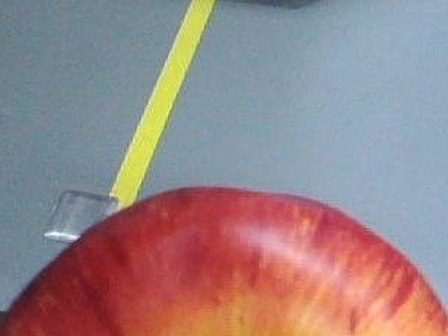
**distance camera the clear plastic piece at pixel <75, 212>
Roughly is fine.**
1.40 m

